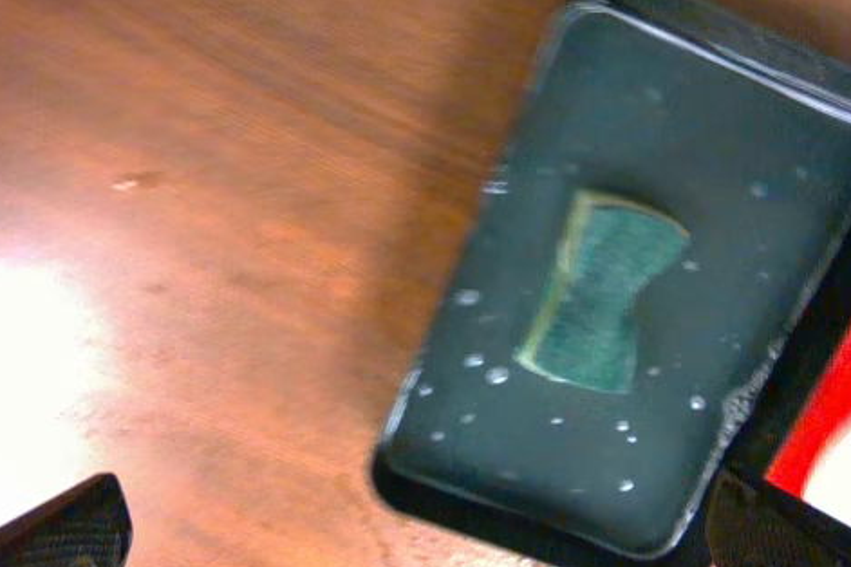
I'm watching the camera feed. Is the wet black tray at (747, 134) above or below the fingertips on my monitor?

Above

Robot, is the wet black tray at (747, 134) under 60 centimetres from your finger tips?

Yes

